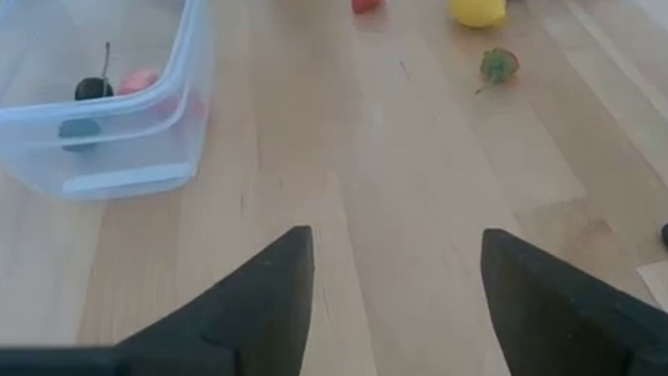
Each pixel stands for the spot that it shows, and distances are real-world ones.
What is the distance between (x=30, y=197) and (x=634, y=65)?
1.331 feet

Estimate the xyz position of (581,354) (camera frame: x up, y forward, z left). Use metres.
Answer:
(-0.023, 0.064, -0.034)

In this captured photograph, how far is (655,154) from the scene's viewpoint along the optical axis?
0.901 ft

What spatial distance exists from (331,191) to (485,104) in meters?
0.124

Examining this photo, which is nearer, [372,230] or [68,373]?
[68,373]

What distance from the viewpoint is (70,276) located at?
0.252 m

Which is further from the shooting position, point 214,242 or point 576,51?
point 576,51

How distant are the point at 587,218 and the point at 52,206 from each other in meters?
0.298

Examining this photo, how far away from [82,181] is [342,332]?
16.6cm

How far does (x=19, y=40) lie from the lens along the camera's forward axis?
0.919 ft

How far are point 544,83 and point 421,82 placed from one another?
0.085 metres

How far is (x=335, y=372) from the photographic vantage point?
206 mm

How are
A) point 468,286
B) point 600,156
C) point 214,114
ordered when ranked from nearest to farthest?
point 468,286
point 600,156
point 214,114

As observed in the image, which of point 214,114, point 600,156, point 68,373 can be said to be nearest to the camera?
point 68,373

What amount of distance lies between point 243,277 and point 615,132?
0.286 metres

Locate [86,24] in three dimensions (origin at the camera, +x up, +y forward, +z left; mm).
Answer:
(112, 332, 168)

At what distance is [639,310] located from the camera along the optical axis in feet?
0.209

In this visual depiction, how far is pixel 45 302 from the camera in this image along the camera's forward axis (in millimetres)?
243

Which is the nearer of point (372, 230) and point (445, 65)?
point (372, 230)

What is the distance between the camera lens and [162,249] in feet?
0.847

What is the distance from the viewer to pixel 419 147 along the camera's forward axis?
29.1cm

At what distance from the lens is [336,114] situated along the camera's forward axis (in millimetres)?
316

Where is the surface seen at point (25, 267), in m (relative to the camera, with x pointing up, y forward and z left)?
(-0.041, 0.258, 0.160)
